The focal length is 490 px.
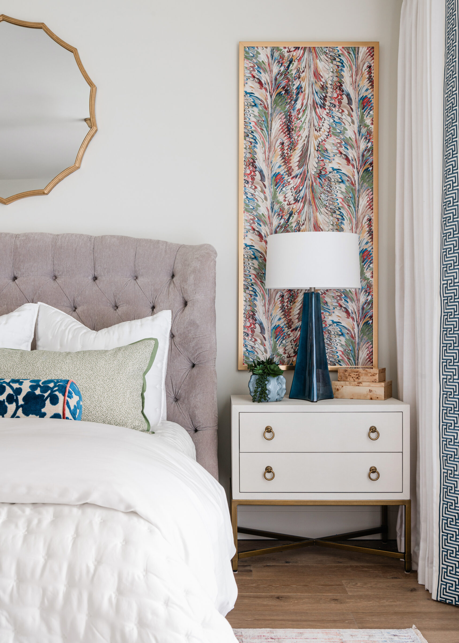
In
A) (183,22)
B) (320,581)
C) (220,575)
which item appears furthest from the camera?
(183,22)

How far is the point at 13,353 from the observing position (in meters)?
1.68

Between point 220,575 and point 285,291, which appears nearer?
point 220,575

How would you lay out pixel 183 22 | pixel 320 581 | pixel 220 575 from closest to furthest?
pixel 220 575, pixel 320 581, pixel 183 22

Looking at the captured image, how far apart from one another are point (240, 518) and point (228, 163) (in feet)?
5.40

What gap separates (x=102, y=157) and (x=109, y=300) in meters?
0.70

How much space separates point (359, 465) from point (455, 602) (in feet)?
1.77

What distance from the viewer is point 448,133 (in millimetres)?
1752

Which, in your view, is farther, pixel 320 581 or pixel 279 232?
pixel 279 232

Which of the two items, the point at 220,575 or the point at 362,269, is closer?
the point at 220,575

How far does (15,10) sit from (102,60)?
46 centimetres

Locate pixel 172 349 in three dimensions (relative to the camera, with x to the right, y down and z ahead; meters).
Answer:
(-0.24, 0.12, 2.08)

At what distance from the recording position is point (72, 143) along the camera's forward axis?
2.30 metres

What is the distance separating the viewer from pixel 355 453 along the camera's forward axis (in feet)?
6.38

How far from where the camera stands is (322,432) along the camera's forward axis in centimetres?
194

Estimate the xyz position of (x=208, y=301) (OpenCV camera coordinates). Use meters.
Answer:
(-0.09, -0.09, 2.09)

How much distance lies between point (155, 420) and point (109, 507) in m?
0.93

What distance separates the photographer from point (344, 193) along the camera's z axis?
7.56 feet

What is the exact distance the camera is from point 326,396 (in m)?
2.05

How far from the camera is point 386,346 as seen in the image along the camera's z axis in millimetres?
2331

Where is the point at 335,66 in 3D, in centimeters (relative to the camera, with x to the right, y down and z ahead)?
(50, -119, 228)

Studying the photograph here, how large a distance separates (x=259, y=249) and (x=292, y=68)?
0.86 metres

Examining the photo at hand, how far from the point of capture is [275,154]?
7.55ft
